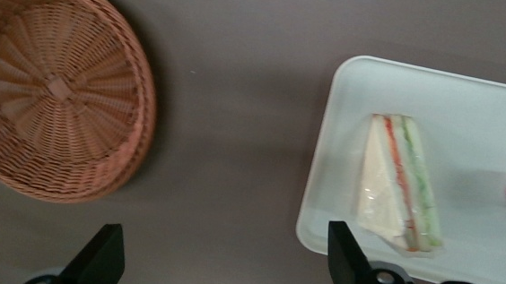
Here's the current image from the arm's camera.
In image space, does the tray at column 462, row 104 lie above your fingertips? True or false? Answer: true
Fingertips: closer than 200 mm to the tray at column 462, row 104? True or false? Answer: false
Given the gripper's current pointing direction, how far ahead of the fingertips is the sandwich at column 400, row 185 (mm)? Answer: about 182 mm
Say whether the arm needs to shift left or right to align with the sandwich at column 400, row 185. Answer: right
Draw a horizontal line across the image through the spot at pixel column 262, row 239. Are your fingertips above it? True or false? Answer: true
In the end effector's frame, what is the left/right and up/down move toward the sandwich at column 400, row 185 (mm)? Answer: 168 mm right / 67 mm down
